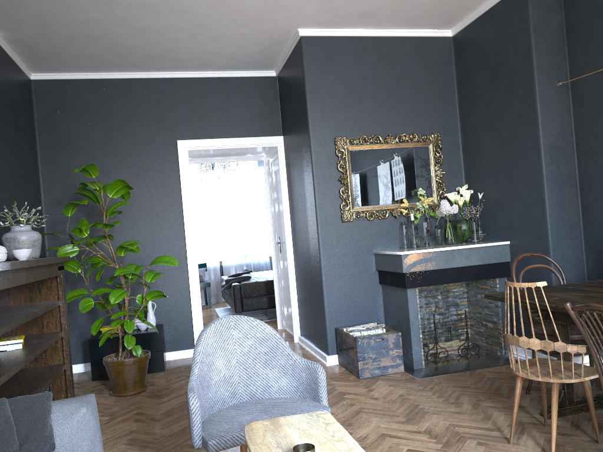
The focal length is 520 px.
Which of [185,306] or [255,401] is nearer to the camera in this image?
[255,401]

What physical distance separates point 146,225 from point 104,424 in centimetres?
233

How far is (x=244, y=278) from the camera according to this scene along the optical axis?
7689mm

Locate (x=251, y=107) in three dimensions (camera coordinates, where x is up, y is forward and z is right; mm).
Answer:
(1386, 5700, -543)

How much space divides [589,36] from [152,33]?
344 centimetres

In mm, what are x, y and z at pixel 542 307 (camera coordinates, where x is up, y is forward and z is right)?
(-374, 2664, 1227)

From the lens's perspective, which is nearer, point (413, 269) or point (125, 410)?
point (125, 410)

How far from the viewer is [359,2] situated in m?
4.20

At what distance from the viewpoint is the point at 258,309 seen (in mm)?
7411

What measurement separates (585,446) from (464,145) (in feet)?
9.95

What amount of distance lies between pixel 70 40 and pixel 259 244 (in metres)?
6.22

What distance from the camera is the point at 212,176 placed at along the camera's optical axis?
33.2 ft

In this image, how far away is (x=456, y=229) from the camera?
468 centimetres

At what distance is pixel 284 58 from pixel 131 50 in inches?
58.0

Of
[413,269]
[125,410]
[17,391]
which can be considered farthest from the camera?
[413,269]

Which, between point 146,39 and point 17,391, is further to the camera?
point 146,39

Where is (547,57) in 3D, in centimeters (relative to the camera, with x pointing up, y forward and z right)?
(135, 397, 187)

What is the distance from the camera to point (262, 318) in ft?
25.0

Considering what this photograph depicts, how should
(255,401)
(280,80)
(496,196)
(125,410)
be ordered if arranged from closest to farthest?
1. (255,401)
2. (125,410)
3. (496,196)
4. (280,80)

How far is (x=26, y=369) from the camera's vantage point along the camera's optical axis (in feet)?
12.5

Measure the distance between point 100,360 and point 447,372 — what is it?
307cm

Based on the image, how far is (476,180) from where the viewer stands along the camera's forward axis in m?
4.82

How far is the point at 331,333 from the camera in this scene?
184 inches
